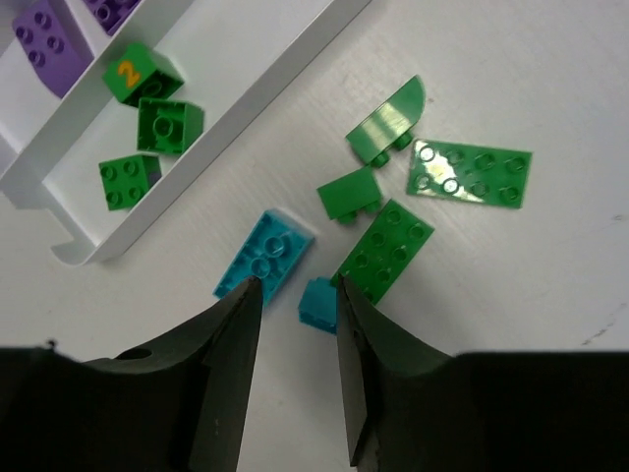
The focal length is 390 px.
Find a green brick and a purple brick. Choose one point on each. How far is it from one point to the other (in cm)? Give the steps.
Green brick: at (396, 235), depth ≈ 22.5 cm
Purple brick: at (46, 29), depth ≈ 23.6 cm
Gap in the image plane ≈ 24.9 cm
Depth gap = 23.6 − 22.5 = 1.1 cm
Distance = √(gap in the image plane² + depth gap²) = √(24.9² + 1.1²) = 24.9 cm
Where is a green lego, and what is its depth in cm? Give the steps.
Pixel: (464, 172)
Edge pixels: (411, 165), (526, 180)
Apparent span = √((526 − 411)² + (180 − 165)²) = 116 px
True span ≈ 6.2 cm
Depth = focal length × true span / apparent span = 390 × 6.2 / 116 = 20.8 cm
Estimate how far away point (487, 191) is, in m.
0.211
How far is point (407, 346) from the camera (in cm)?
8.1
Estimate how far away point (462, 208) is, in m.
0.226
